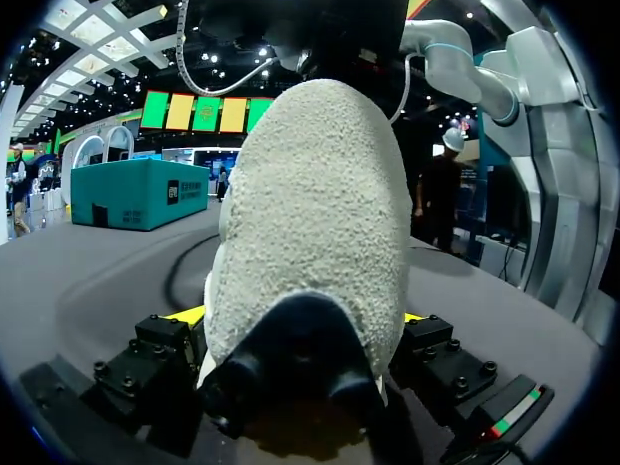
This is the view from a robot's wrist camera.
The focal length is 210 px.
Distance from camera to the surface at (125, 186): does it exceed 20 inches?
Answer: No.
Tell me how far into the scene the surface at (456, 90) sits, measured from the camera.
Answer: 12.1 inches.
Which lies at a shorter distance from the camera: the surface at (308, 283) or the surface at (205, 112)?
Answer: The surface at (308, 283).
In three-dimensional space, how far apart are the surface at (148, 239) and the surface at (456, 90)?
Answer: 27.0 inches.
